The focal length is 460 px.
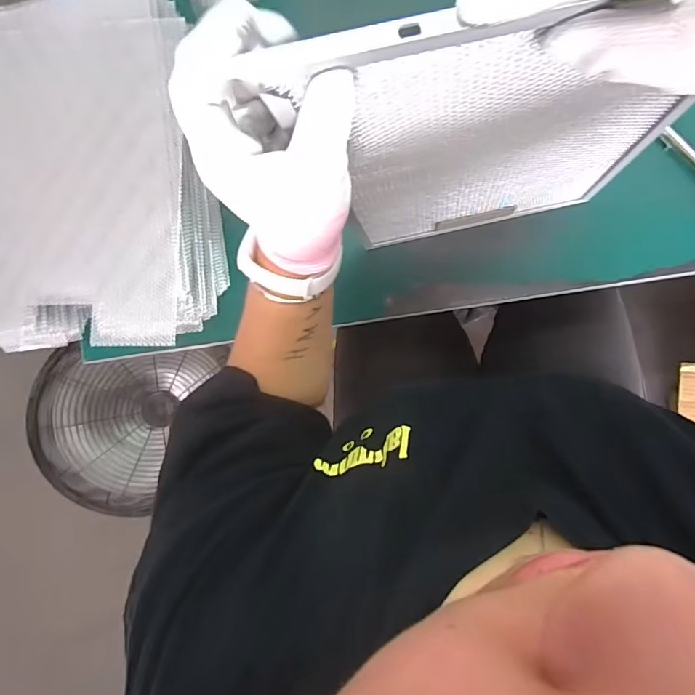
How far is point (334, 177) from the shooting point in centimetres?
24.1

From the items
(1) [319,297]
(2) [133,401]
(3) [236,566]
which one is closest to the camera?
(3) [236,566]

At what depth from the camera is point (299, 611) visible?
0.226 meters

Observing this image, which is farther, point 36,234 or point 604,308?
point 604,308

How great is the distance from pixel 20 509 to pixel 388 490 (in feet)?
6.869

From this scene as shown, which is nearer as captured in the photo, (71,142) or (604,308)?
(71,142)

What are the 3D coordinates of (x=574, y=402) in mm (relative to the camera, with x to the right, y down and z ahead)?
(159, 38, 307)

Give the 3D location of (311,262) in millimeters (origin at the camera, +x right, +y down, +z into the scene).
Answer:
(-21, -54, 294)

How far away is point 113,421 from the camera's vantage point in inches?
40.13

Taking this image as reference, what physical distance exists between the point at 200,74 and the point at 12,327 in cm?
41.7

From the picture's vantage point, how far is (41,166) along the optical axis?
500 mm

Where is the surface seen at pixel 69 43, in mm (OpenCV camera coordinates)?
(-287, -318, 498)

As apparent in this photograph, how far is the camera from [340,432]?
1.180 ft

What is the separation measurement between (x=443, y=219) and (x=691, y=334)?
1.024 meters

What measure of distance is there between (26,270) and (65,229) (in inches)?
2.31

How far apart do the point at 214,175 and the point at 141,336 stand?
276 mm

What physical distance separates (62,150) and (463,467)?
1.680 ft

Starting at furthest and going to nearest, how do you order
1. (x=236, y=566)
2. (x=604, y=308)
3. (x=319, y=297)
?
(x=604, y=308) > (x=319, y=297) > (x=236, y=566)

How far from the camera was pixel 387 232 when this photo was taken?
481 mm

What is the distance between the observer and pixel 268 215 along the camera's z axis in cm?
26.0

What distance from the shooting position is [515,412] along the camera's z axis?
0.310 metres

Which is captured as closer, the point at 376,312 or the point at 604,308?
the point at 376,312

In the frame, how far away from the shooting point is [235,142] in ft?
0.730
